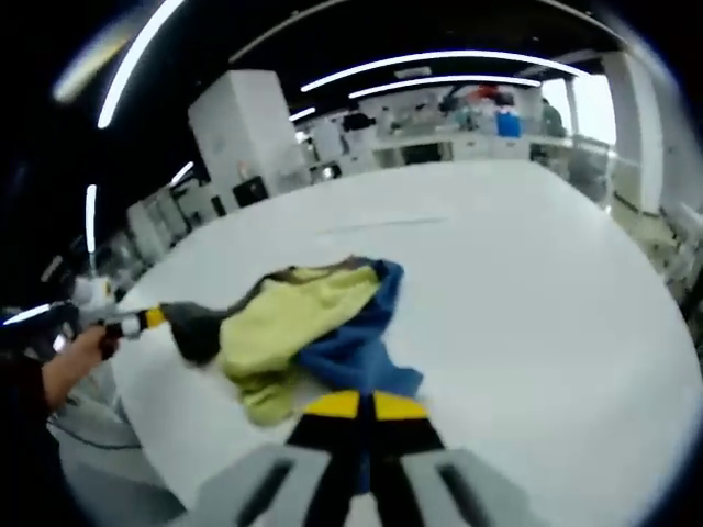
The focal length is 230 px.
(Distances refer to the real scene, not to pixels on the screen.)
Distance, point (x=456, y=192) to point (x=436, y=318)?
Around 37.5 cm

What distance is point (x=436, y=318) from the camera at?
Around 24.1 cm

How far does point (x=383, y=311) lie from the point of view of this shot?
Around 25.2 cm

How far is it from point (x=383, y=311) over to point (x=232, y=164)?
Around 314.2 cm

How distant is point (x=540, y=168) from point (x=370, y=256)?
Around 68.3 cm

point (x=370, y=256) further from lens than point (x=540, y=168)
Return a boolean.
False

